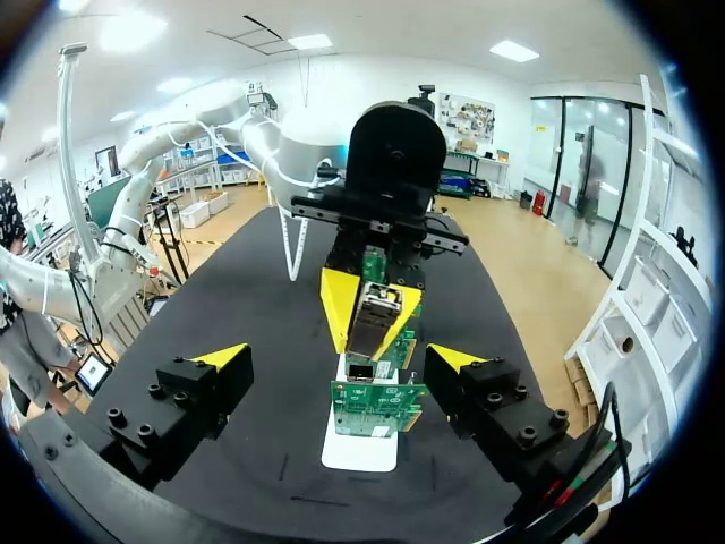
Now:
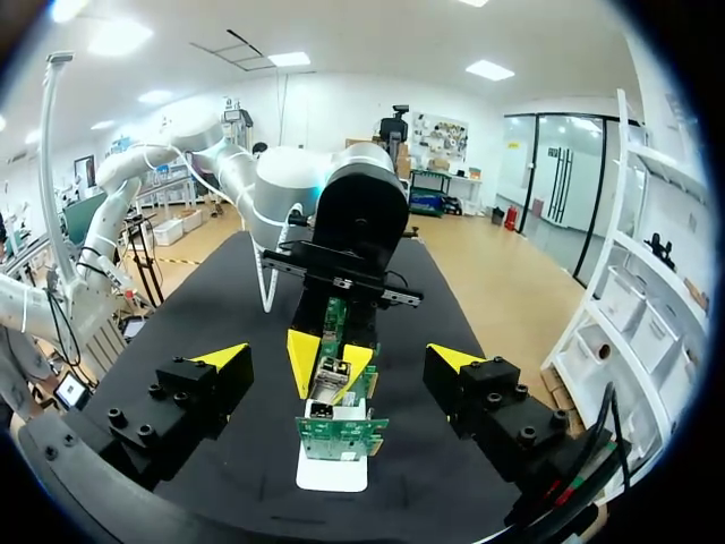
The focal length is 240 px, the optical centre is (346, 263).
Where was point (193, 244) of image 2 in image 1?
[219, 225]
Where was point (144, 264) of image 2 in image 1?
[170, 245]
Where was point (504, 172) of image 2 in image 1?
[532, 156]
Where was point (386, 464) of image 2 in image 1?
[417, 443]
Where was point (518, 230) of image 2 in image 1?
[546, 215]
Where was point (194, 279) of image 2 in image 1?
[219, 257]
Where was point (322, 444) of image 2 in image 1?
[355, 416]
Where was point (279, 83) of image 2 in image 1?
[301, 65]
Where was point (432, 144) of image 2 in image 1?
[459, 125]
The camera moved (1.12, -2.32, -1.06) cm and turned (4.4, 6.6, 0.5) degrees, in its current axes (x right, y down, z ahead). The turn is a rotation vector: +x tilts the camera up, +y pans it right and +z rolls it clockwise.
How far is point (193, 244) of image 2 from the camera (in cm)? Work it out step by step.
Match in image 1: (219, 225)
Lens distortion: too large to triangulate
Depth by eye ≈ 255.6 cm
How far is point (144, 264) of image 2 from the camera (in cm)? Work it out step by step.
Match in image 1: (170, 245)
Lens distortion: too large to triangulate
Depth by eye ≈ 121.7 cm
